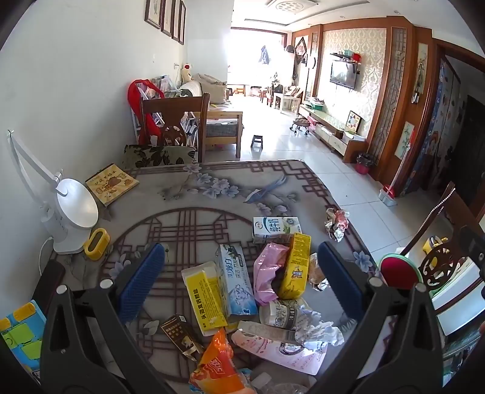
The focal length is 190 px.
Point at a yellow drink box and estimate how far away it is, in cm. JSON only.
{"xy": [296, 266], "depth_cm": 31.1}
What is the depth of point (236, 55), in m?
4.128
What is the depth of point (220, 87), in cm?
313.0
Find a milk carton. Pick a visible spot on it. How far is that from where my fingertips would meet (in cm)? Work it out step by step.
Where the fingertips would meet: pixel (240, 238), depth ≈ 13.1 cm
Milk carton: pixel (274, 228), depth ≈ 40.8 cm
Ahead = object depth - fingertip depth = 40.8 - 13.1 = 27.7 cm
Right of the fingertips ≈ 7.5 cm
Down from the fingertips ≈ 5.2 cm
Total distance = √(ahead² + right² + down²) = √(27.7² + 7.5² + 5.2²) = 29.2 cm
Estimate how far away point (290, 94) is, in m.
4.255
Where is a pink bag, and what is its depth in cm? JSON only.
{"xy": [268, 272], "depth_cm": 30.2}
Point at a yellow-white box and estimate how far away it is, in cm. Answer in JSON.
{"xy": [205, 298], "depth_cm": 26.4}
